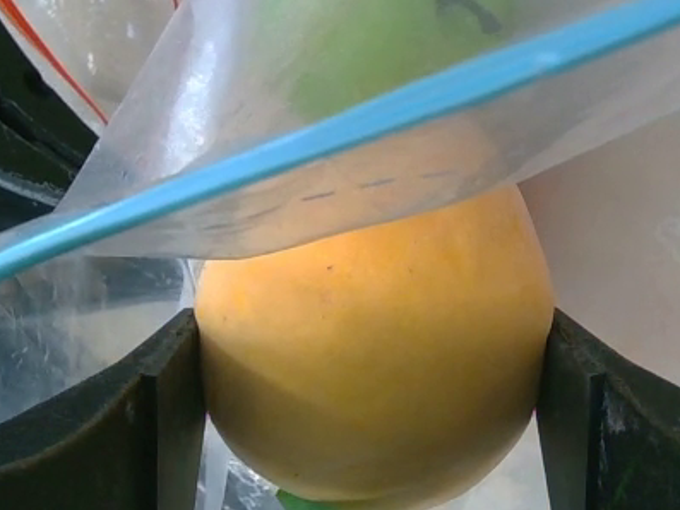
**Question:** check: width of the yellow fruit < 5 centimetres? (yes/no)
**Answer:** no

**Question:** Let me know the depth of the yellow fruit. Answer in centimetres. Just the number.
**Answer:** 11.4

